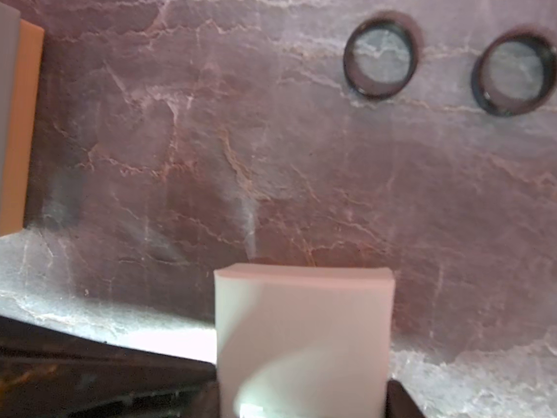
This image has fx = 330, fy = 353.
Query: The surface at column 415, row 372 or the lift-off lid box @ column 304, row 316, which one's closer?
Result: The lift-off lid box @ column 304, row 316.
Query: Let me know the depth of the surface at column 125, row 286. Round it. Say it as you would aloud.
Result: Fourteen centimetres.
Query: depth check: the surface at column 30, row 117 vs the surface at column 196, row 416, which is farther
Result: The surface at column 30, row 117.
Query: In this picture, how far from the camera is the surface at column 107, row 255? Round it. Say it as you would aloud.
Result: Fourteen centimetres.
